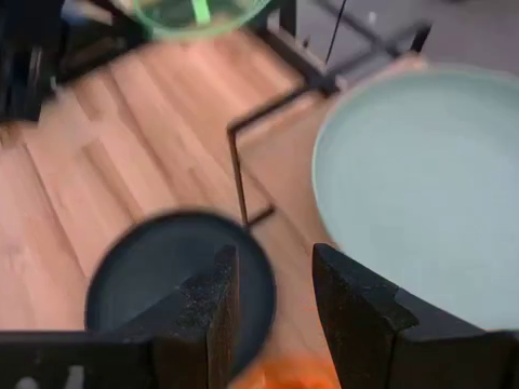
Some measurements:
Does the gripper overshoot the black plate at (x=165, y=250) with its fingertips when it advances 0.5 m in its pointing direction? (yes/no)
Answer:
yes
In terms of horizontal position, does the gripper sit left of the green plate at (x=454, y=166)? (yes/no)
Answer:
yes
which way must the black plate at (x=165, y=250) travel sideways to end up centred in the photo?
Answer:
right
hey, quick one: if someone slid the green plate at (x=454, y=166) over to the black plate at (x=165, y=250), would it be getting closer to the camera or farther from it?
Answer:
farther
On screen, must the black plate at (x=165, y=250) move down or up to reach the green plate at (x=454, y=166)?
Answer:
up
